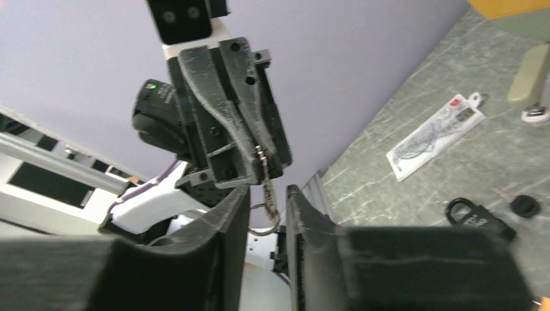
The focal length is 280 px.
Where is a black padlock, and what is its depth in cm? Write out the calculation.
Pixel: (478, 218)
Edge pixels: (446, 207), (512, 228)
Apparent span = sqrt((512 - 446)**2 + (228 - 207)**2) = 69 px
Physical span ~ 8.8 cm
Distance from the camera = focal length * physical span / apparent span = 280 * 8.8 / 69 = 35.7 cm
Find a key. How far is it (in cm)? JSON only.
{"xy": [524, 204], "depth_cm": 34.1}
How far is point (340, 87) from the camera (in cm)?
67.9
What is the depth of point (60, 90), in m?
0.670
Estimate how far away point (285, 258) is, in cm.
48.6
